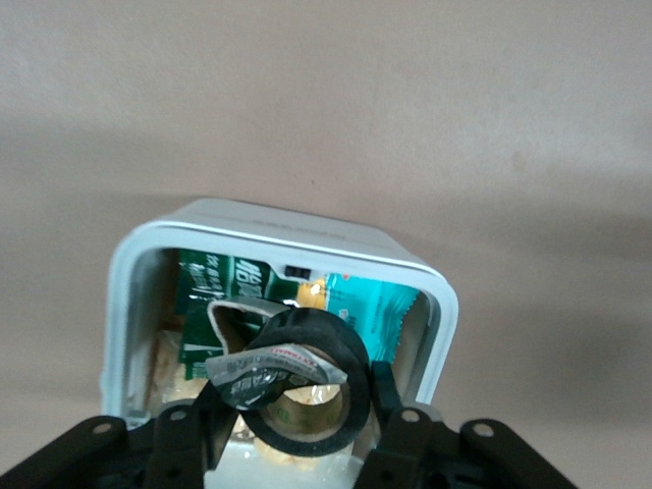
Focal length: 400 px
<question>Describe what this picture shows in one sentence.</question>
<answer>Black gripper fingers reach toward a pale plastic container holding a roll of black tape, a crumpled grey wrapper and several colourful packets, on a plain beige surface.</answer>
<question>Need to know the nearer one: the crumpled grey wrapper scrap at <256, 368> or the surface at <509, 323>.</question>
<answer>The crumpled grey wrapper scrap at <256, 368></answer>
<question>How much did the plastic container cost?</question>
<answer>I can't tell its price from a photo.</answer>
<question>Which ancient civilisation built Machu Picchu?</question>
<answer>Machu Picchu was built by the Inca in the 15th century.</answer>
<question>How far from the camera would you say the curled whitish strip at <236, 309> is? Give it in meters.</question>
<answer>Around 0.173 m</answer>
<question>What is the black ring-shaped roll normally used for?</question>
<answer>Taping or sealing things.</answer>
